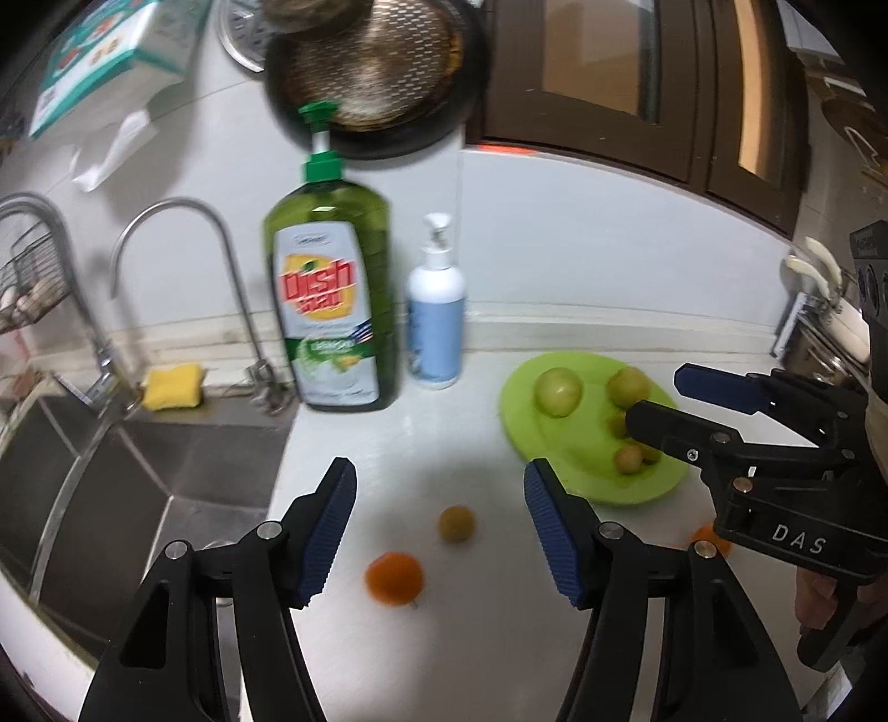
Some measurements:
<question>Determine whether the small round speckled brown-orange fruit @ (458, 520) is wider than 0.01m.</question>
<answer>Yes</answer>
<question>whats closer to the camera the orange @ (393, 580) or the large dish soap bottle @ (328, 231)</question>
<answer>The orange</answer>
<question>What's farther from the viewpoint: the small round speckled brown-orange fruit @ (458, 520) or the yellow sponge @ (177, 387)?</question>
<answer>The yellow sponge</answer>
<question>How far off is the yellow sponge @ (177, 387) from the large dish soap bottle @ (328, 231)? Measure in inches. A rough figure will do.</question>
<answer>13in</answer>
